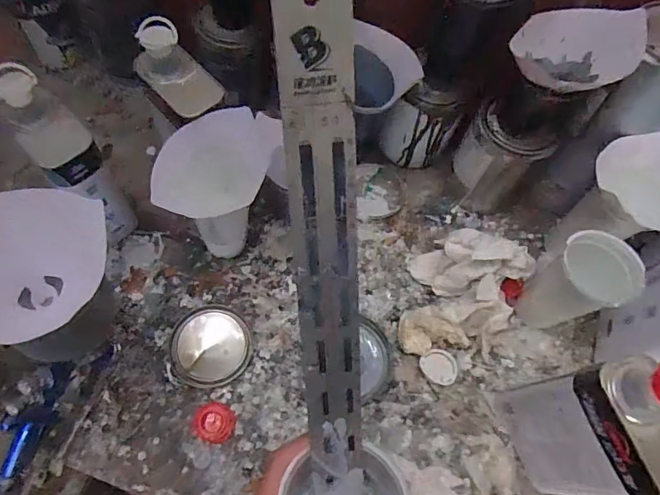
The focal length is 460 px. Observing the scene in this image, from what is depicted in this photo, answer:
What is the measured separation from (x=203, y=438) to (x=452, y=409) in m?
0.29

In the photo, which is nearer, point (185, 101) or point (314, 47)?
point (314, 47)

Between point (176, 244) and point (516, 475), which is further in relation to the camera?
point (176, 244)

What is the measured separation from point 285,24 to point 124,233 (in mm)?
497

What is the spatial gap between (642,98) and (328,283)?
0.48 m

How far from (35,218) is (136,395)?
260 mm

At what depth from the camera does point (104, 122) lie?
0.68 m

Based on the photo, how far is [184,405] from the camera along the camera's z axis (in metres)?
0.52

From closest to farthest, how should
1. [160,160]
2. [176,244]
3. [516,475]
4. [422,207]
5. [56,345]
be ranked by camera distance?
[56,345] → [160,160] → [516,475] → [176,244] → [422,207]

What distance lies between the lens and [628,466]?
1.304ft

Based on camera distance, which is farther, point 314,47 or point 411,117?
point 411,117

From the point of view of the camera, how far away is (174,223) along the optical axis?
2.106 ft

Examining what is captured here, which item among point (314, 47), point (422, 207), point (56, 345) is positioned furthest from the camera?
point (422, 207)

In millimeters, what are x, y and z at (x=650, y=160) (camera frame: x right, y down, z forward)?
(377, -104, 578)

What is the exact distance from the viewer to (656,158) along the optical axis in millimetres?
573

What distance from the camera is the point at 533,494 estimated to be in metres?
0.53

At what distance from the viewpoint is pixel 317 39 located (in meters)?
0.19

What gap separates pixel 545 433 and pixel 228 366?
1.444ft

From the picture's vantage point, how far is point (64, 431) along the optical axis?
1.653 feet

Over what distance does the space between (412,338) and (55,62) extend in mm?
670

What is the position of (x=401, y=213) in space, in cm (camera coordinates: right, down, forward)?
(10.1, -4.9, 67.5)

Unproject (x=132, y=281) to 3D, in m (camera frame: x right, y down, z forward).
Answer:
(-0.257, 0.044, 0.579)

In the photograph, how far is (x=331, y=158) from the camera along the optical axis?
207 mm
